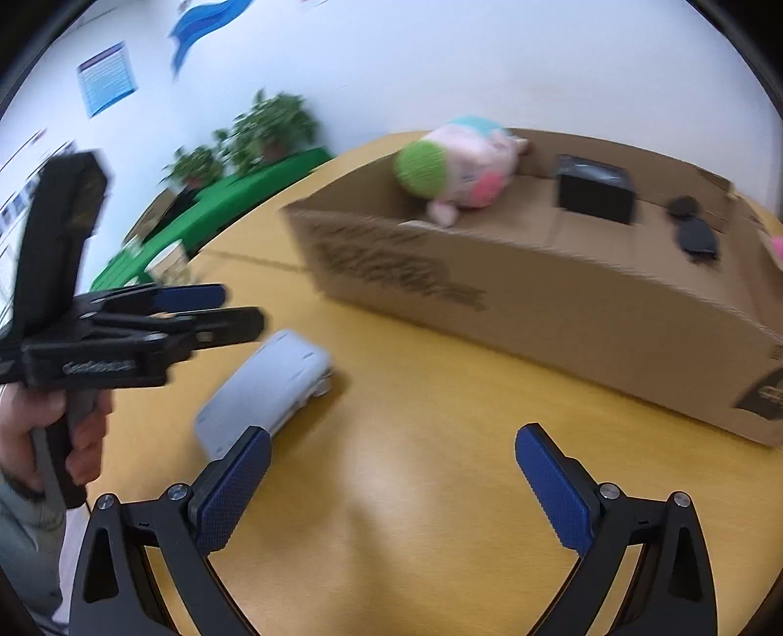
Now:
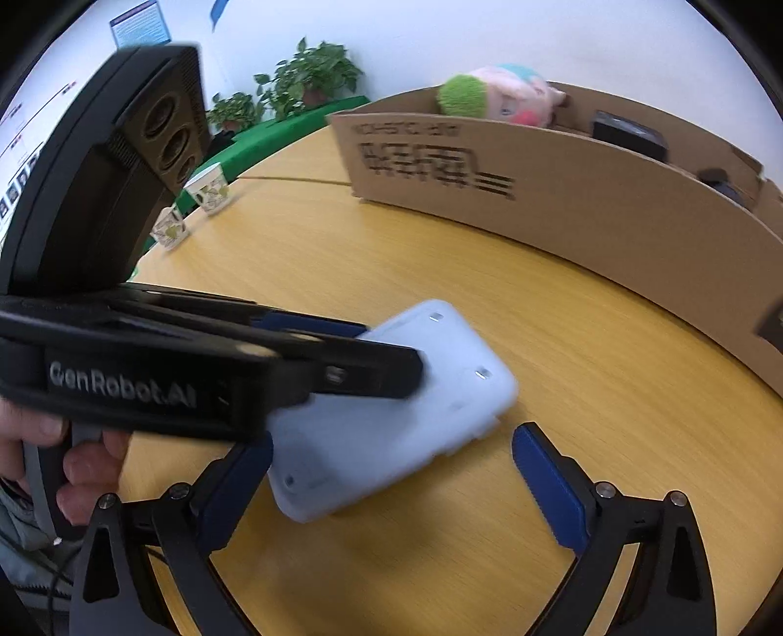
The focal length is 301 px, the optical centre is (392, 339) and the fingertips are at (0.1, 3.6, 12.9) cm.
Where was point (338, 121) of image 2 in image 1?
[294, 220]
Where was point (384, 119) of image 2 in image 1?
[340, 223]
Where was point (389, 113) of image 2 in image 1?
[345, 215]
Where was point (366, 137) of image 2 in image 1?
[323, 239]
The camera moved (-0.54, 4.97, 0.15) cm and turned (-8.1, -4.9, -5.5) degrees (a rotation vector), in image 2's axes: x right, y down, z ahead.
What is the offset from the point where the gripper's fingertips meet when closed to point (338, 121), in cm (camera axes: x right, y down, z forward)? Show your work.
Match in image 1: (294, 220)
Lens distortion: too large to triangulate
Depth by eye ~ 19.2 cm
Right of the camera ~ -4.3 cm
Down from the camera ~ -17.5 cm
From the fingertips = (right, down, depth) - fingertips = (-4.3, -17.5, 19.2) - (0.1, 3.6, 12.9) = (-4.4, -21.1, 6.3) cm
Between the fingers? no
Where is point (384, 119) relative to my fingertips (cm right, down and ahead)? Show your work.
Match in image 1: (340, 223)
Lens distortion: too large to triangulate
Depth by eye ~ 16.4 cm
Right of the camera ~ -0.5 cm
Down from the camera ~ -14.9 cm
From the fingertips = (right, down, depth) - fingertips = (-0.5, -14.9, 16.4) - (0.1, 3.6, 12.9) = (-0.6, -18.5, 3.5) cm
Between the fingers? no
